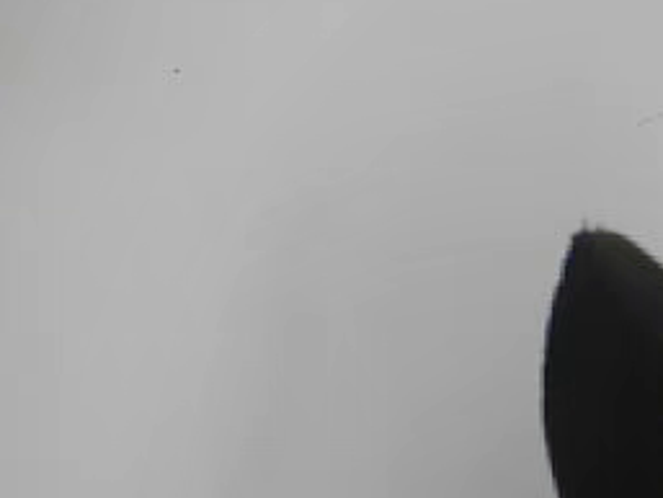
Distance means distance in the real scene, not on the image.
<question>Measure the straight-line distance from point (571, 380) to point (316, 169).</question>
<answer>26.3 cm.</answer>
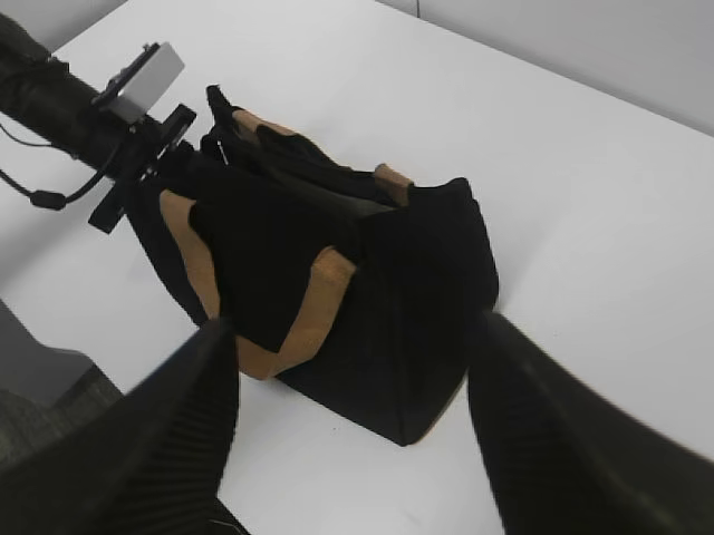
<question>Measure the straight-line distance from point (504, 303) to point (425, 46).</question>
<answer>35.3 cm.</answer>
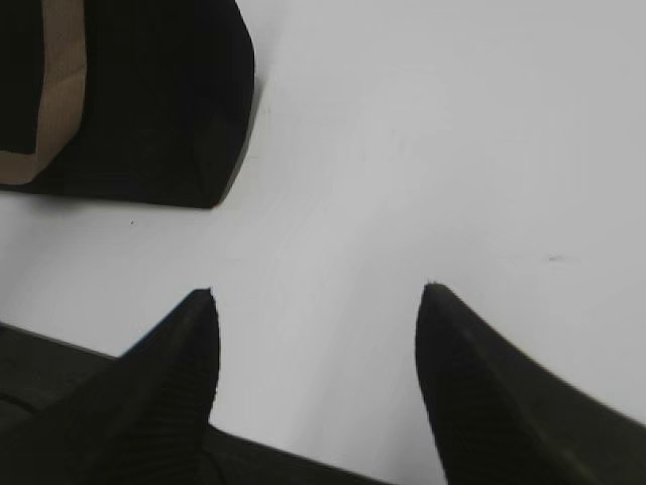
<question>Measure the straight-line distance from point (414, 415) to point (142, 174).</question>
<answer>24.9 cm.</answer>
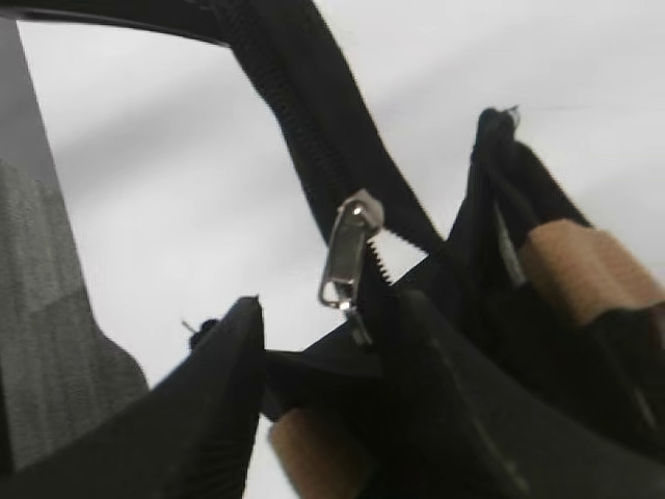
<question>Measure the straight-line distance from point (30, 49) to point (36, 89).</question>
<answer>5.1 cm.</answer>
